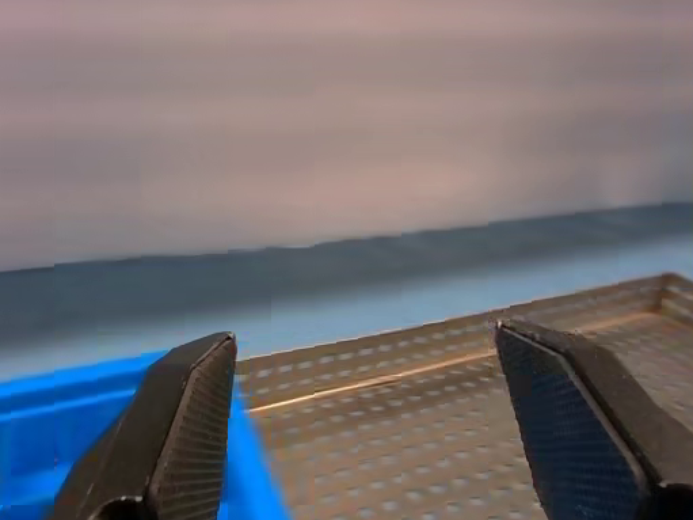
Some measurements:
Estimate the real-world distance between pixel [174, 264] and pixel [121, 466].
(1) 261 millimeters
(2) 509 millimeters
2
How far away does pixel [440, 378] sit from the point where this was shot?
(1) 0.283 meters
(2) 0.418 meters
2
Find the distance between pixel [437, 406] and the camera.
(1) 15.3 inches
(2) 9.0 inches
1
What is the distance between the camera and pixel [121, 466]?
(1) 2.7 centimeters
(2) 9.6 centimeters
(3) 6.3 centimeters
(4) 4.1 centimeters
3
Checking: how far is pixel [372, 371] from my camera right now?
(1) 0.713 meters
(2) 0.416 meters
2
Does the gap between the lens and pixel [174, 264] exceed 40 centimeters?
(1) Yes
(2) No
1
